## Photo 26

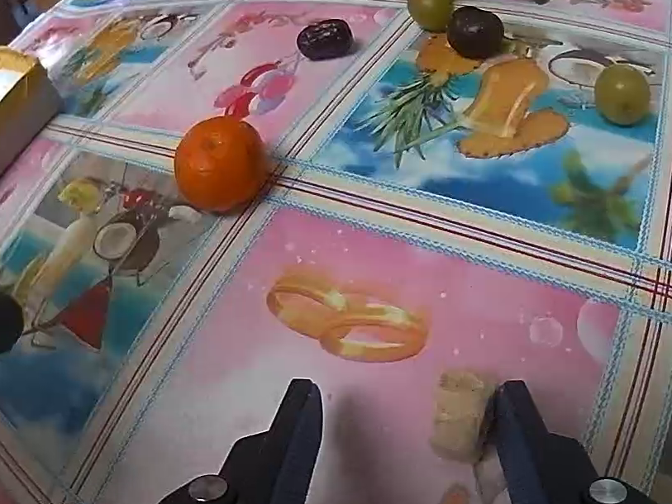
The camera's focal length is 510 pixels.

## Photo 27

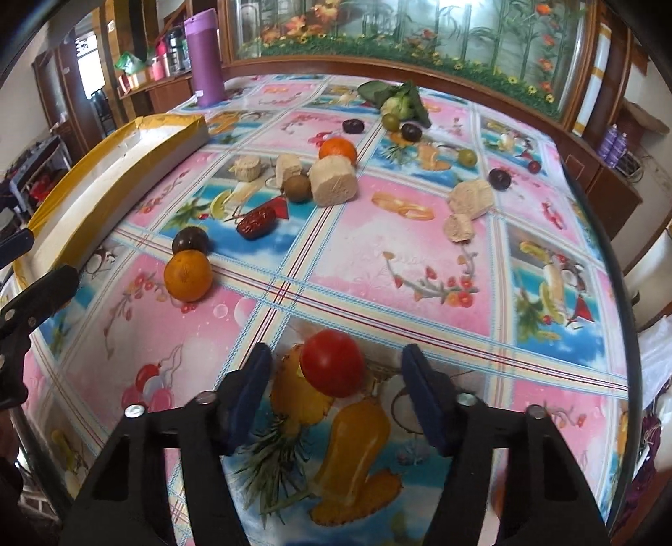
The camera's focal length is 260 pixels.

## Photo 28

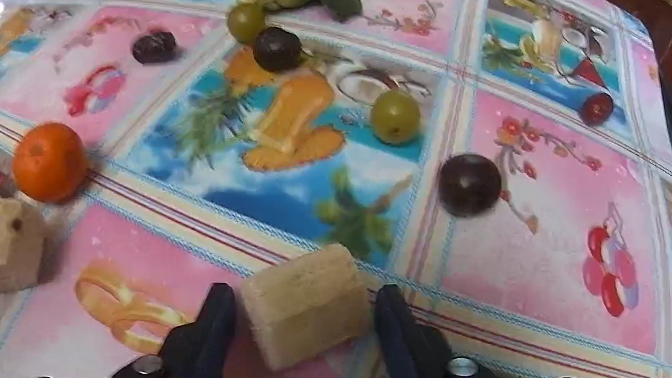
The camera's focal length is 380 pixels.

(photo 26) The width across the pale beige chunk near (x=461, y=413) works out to 1.2 centimetres.
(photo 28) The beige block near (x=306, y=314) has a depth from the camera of 9.9 centimetres.
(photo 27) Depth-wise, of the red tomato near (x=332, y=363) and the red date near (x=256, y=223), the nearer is the red tomato.
